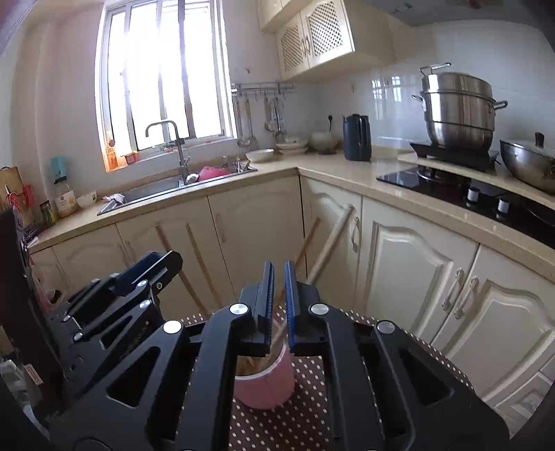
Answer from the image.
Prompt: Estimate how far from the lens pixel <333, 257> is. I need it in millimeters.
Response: 934

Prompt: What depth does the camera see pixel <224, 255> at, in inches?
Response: 38.3

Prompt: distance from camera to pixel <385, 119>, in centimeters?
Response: 107.8

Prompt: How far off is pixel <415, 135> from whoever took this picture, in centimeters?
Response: 93.4

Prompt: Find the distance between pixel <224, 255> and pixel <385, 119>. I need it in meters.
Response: 1.179

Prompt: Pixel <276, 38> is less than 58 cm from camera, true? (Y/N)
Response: N.

